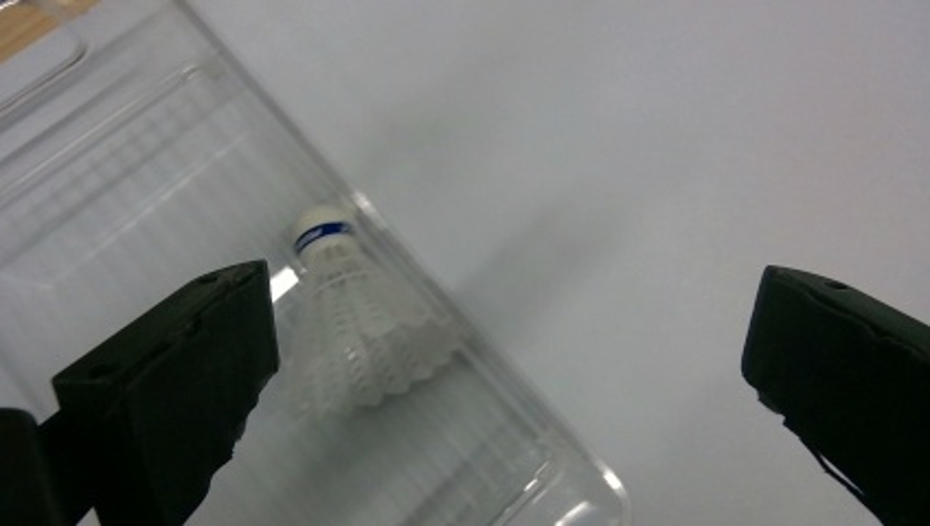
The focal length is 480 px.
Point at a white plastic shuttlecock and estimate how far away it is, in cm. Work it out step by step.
Position in the image: (373, 345)
Edge pixels: (287, 370), (390, 275)
Size in pixels = sqrt((390 - 287)^2 + (370 - 275)^2) = 140 px
Actual size: about 6.0 cm
Depth = focal length * actual size / size in pixels = 480 * 6.0 / 140 = 20.6 cm
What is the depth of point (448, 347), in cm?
20.7
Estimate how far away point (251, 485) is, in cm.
19.2
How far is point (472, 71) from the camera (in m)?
0.23
